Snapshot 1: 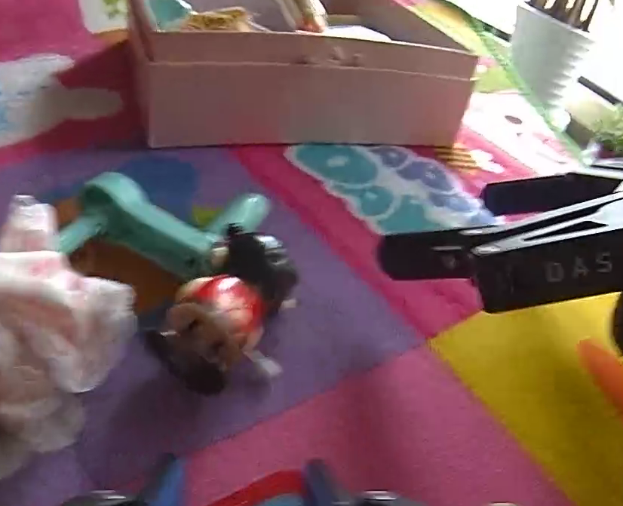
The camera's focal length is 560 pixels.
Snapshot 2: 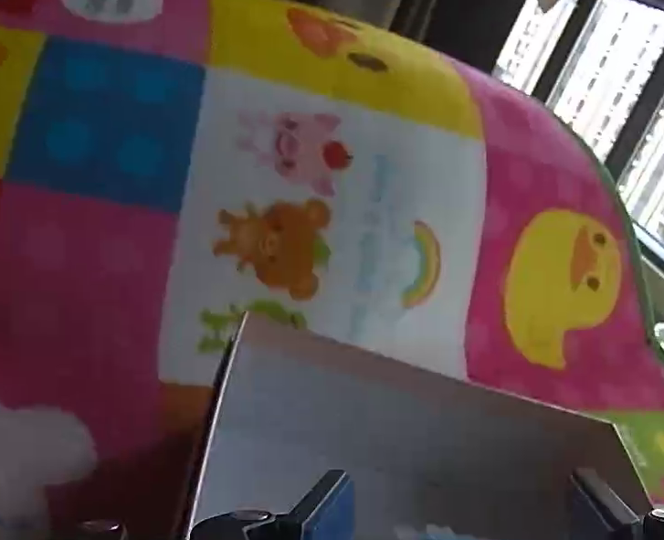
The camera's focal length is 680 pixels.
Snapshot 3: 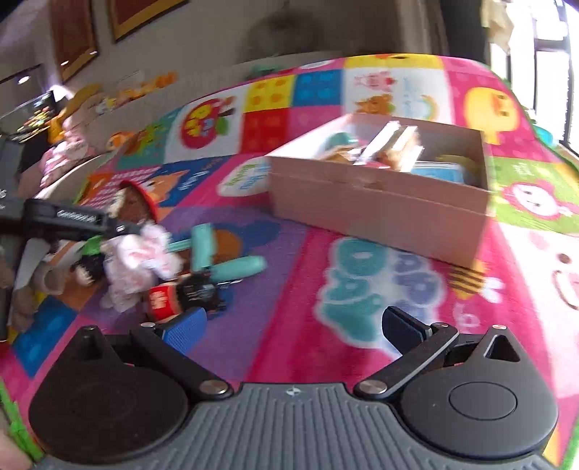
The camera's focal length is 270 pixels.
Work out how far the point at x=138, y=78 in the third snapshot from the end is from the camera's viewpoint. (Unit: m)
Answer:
0.320
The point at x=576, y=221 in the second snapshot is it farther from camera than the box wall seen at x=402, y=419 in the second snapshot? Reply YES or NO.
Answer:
YES
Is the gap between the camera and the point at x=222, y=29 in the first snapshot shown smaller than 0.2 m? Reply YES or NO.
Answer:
NO
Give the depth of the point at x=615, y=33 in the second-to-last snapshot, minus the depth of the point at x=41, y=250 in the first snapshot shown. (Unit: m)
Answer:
2.541
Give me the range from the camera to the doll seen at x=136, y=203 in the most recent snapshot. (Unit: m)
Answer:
0.236
